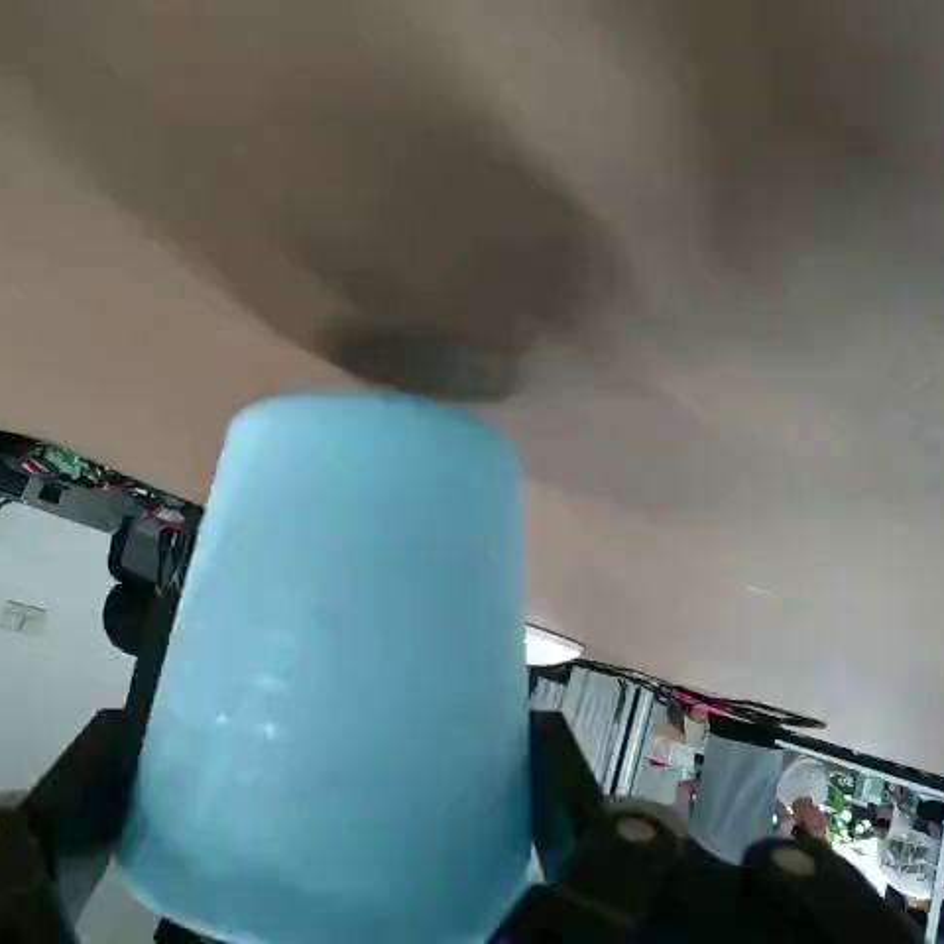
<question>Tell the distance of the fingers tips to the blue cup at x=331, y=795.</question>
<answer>I estimate 51mm.</answer>
